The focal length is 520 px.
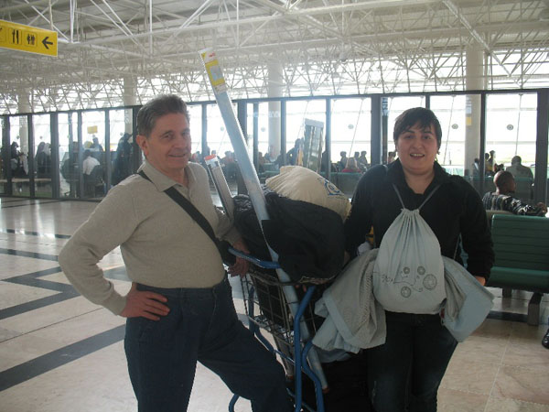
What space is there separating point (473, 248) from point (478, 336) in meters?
2.34

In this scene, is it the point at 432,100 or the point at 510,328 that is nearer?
the point at 510,328

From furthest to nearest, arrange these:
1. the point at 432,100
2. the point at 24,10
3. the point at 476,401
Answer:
the point at 24,10 → the point at 432,100 → the point at 476,401

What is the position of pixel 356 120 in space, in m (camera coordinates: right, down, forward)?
(2.20, -2.30, 14.04)

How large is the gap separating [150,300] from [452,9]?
581 inches

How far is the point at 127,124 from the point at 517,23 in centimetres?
1289

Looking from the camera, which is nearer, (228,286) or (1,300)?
(228,286)

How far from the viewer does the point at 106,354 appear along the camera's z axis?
144 inches

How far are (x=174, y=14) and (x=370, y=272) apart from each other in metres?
19.0

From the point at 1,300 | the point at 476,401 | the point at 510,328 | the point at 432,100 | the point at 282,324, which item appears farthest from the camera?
the point at 432,100

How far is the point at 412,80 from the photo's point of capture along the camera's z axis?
26.8 metres

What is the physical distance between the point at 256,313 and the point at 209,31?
19.8m

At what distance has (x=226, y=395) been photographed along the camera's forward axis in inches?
120

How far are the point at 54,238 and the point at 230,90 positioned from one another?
21.1m

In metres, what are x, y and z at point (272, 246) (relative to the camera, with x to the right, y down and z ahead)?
(-0.01, 0.14, 1.75)

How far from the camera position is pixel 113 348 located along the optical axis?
149 inches

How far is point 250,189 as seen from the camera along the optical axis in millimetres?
1776

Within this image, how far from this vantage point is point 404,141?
1.99 meters

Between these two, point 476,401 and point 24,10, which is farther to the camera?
point 24,10

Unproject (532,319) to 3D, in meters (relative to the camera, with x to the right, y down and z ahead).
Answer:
(2.15, 0.94, 4.35)

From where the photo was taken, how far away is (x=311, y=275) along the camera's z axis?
1716mm

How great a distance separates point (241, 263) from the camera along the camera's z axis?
2.05m

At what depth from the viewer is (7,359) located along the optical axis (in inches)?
141
